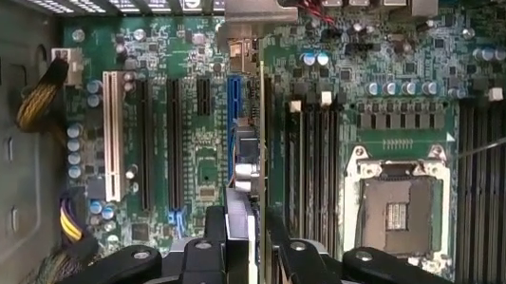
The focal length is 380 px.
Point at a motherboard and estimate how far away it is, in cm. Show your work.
Pixel: (384, 105)
Edge pixels: (67, 141), (496, 141)
Span in the image = 496 − 67 = 429 px
Real span ≈ 29.5 cm
Distance = focal length × real span / span in the image = 380 × 29.5 / 429 = 26.1 cm
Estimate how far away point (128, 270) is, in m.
0.09
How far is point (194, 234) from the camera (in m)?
0.26
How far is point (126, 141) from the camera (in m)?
0.26
